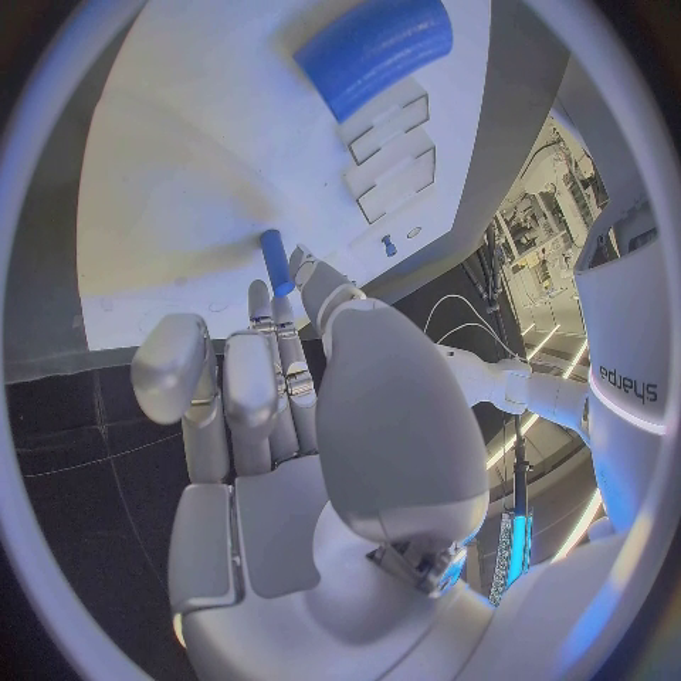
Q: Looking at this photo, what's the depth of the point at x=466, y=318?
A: Around 64.5cm.
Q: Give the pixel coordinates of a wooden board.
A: Wooden board not visible.
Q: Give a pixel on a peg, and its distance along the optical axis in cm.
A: x=274, y=263, 12.2cm
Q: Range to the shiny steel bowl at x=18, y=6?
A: No shiny steel bowl in this image.
